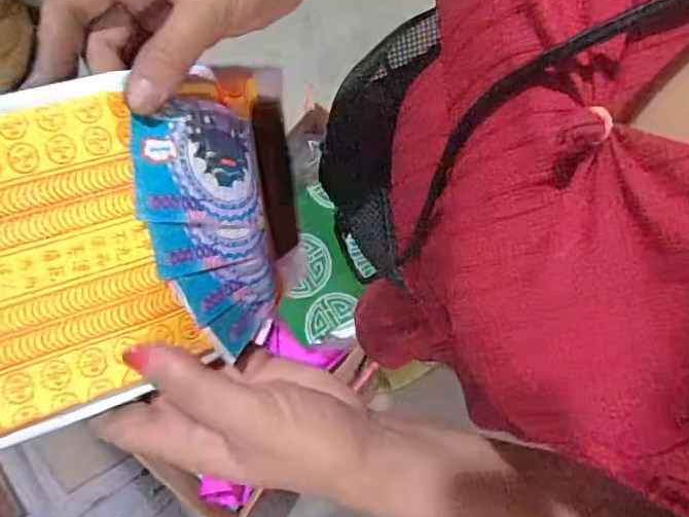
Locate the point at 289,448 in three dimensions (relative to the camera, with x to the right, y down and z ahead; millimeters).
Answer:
(-23, 78, 247)

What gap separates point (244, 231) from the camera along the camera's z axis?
29.5 cm

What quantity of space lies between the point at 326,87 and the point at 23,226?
3.090 ft

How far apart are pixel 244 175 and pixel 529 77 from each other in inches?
6.30

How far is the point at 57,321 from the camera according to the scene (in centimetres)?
24.8

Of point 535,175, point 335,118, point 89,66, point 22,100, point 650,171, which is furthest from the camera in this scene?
point 335,118

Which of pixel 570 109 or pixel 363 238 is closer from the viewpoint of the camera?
pixel 570 109

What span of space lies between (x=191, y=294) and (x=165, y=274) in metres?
0.016

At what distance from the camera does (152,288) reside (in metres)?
0.259

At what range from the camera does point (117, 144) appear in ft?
0.820

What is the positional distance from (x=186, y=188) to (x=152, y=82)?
50 millimetres

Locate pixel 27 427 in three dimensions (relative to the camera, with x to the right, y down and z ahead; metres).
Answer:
(-0.132, 0.069, 0.248)

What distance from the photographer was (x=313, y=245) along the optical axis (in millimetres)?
1211

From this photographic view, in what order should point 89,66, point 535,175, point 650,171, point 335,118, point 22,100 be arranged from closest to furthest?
point 650,171, point 535,175, point 22,100, point 89,66, point 335,118

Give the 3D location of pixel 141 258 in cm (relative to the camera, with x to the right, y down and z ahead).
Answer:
(-9.0, -0.1, 25.6)

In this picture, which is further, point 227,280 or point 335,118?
point 335,118

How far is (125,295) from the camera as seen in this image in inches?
10.07

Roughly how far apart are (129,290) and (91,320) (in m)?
0.020

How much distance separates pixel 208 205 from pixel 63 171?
6.5 cm

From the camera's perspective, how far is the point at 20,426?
246mm

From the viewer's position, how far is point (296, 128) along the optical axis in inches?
44.92

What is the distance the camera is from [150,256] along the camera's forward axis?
0.257 metres

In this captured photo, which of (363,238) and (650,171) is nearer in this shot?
(650,171)
